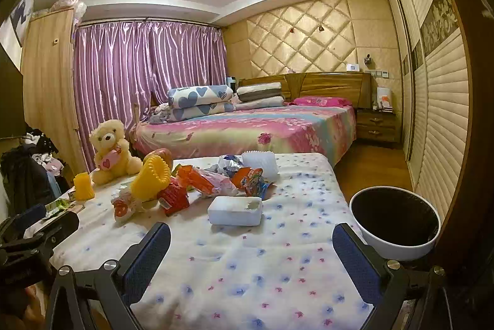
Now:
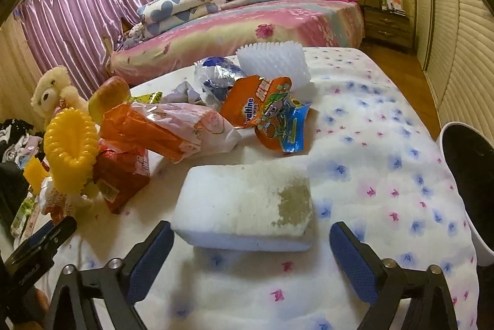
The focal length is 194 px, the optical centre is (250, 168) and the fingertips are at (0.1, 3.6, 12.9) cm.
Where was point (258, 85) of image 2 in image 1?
[249, 171]
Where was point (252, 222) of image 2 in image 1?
[238, 208]
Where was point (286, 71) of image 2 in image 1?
[264, 166]
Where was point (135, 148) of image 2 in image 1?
[189, 187]
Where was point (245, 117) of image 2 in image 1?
[241, 185]
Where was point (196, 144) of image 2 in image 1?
[219, 190]
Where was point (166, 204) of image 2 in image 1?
[198, 214]
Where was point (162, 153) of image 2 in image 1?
[203, 191]
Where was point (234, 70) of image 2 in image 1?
[239, 163]
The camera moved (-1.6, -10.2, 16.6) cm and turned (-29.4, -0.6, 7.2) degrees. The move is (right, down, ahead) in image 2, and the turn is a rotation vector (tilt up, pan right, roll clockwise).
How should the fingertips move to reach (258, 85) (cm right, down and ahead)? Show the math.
Match in image 1: (249, 171)
Lens distortion: too large to triangulate
Depth by eye ≈ 15.0 cm
Right of the camera ≈ 0.7 cm
Down from the camera ≈ -6.9 cm
Offset = (right, down, depth) − fingertips = (0.7, -6.9, 15.0) − (0.1, 3.6, 12.9) = (0.6, -10.5, 2.1) cm
Would the fingertips close on that exact spot? no
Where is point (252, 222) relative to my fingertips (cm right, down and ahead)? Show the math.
Match in image 1: (238, 208)
Lens distortion: small
Without the rotation = (238, 208) rotated by (29.4, 0.6, -7.2) degrees = (239, 107)
Parallax in y = 107 − 222 = -115 px
Pixels from centre = 107 − 168 = -61 px
Depth = (focal length × move down − pixels from centre × move ahead) / parallax = (194 × (-10.2) − (-61) × 16.6) / (-115) = (-1978.8 − (-1012.6)) / (-115) = -966.2 / (-115) = 8.4 cm
Right of the camera = (x − centre x) × depth / focal length = (252 − 250) × 8.4 / 194 = 0.1 cm
Down from the camera = (y − centre y) × depth / focal length = (222 − 168) × 8.4 / 194 = 2.3 cm
Offset = (right, down, depth) − fingertips = (0.1, 2.3, 8.4) − (0.1, 3.6, 12.9) = (0.0, -1.3, -4.5) cm
Would the fingertips close on that exact spot? no
